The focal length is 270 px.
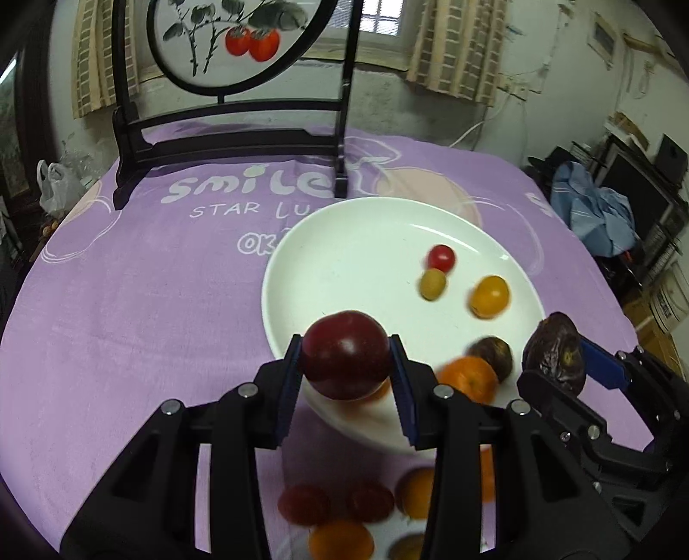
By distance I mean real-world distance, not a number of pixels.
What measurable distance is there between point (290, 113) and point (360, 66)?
31.1 centimetres

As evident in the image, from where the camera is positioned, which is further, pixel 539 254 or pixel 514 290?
pixel 539 254

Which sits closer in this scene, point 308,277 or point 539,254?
point 308,277

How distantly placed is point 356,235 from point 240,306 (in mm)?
133

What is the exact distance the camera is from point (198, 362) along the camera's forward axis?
6.72 inches

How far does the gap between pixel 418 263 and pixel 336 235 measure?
0.285 feet

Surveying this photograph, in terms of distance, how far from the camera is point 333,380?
3.71 inches

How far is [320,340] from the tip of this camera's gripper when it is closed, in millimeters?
36

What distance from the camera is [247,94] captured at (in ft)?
2.466

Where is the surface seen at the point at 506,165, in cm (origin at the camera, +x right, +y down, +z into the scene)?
(36.5, -24.3, 47.7)

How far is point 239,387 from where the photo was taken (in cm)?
7.8

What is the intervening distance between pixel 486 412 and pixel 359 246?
211 millimetres

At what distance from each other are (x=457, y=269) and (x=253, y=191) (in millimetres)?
258

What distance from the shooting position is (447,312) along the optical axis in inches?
8.96

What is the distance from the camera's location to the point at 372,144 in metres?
0.438

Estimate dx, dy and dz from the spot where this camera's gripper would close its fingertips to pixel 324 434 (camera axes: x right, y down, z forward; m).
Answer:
(-0.013, 0.073, 0.022)

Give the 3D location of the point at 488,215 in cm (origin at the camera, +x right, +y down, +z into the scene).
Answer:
(20.9, -8.5, 33.6)

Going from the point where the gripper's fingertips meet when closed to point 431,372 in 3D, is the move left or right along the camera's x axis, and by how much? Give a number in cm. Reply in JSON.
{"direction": "right", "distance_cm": 3.3}

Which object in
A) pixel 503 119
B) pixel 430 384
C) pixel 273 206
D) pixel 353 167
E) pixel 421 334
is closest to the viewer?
pixel 430 384

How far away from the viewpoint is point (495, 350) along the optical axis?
7.01 inches

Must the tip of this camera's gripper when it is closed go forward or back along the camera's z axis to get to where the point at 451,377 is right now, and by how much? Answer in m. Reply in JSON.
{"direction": "forward", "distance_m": 0.025}

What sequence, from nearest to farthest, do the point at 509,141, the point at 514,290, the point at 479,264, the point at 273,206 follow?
the point at 514,290
the point at 479,264
the point at 273,206
the point at 509,141

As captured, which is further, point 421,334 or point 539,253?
point 539,253

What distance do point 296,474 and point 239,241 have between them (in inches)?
8.51

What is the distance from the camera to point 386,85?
782 millimetres

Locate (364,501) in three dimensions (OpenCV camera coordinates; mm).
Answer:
(12, 130, 109)

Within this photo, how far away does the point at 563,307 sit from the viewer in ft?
0.798
